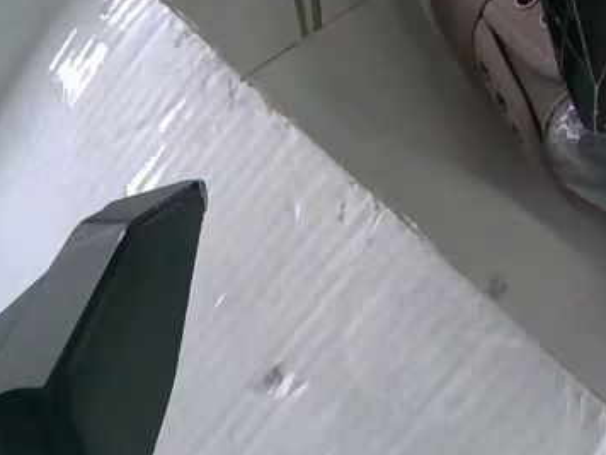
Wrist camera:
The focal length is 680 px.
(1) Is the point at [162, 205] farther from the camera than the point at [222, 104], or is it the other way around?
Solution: the point at [222, 104]
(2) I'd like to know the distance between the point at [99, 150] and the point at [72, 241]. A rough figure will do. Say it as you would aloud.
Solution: four inches
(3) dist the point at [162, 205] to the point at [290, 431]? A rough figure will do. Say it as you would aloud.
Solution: three inches
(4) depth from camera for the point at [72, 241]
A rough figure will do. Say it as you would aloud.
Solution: three inches
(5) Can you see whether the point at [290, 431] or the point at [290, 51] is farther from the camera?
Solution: the point at [290, 51]
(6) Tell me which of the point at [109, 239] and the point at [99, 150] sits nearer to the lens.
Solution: the point at [109, 239]
